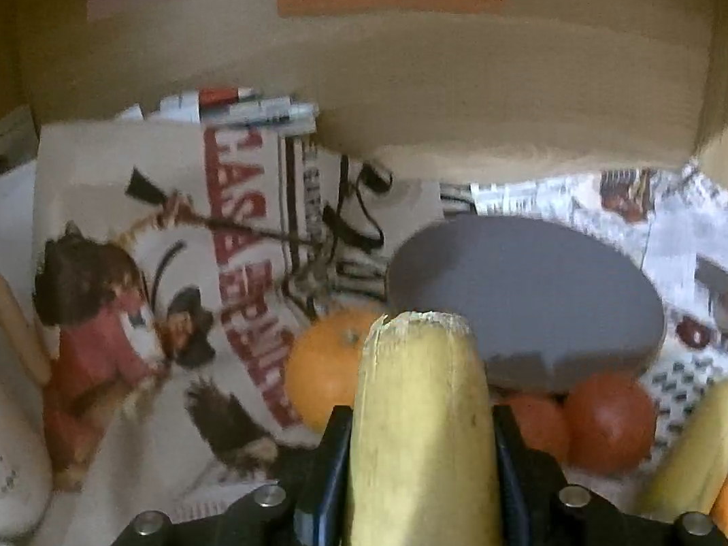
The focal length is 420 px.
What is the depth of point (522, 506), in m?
0.076
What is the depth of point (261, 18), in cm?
27.0
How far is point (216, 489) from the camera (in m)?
0.160
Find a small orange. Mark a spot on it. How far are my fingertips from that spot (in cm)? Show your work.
Where the fingertips would meet: pixel (422, 417), depth ≈ 13.1 cm
Small orange: pixel (322, 364), depth ≈ 17.9 cm
Ahead = object depth − fingertip depth = 17.9 − 13.1 = 4.8 cm
Right of the fingertips ≈ -4.4 cm
Down from the fingertips ≈ -1.0 cm
Straight-line distance = √(ahead² + right² + down²) = √(4.8² + (-4.4)² + (-1.0)²) = 6.6 cm
